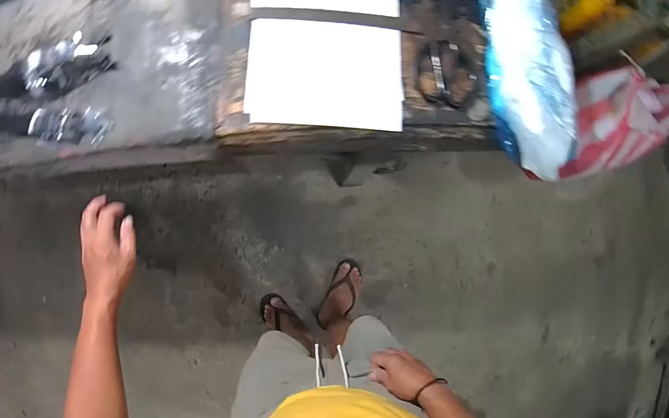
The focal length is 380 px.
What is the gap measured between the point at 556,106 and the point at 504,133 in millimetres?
97

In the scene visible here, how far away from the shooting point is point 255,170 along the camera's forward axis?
131.6cm

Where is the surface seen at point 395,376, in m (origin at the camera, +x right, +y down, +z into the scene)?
(0.105, 0.266, 0.573)

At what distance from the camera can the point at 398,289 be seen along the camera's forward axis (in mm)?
1336

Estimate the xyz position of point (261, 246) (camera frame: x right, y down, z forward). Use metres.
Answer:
(-0.249, 0.127, 1.293)

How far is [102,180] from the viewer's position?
1185 millimetres

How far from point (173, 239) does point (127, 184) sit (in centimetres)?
26.3

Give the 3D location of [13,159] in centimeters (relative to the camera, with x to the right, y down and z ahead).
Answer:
(-54.0, -9.6, 48.1)

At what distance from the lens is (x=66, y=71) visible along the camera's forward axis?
0.485 m

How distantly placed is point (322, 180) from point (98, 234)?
93.8cm

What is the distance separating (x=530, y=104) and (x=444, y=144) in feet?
0.525

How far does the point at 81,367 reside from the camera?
13.46 inches

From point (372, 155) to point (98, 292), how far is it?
1.056 meters

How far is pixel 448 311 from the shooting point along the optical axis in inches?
54.08

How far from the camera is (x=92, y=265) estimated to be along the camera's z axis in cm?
43.2

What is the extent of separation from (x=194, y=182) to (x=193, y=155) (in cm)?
75.0

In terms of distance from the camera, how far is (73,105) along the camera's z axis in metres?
0.504

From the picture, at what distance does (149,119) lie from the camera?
51.8 cm
